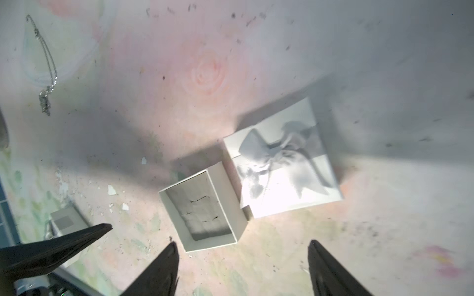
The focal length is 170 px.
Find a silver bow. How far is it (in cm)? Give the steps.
Location: (267, 158)
Opposite edges: (237, 169), (308, 159)
Size in pixels = √((308 − 237)² + (169 − 159)²) = 72 px
Real size ≈ 5.8 cm
Distance = focal length × real size / size in pixels = 170 × 5.8 / 72 = 13.7 cm
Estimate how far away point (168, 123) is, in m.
0.199
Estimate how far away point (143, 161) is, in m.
0.228
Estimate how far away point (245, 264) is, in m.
0.199
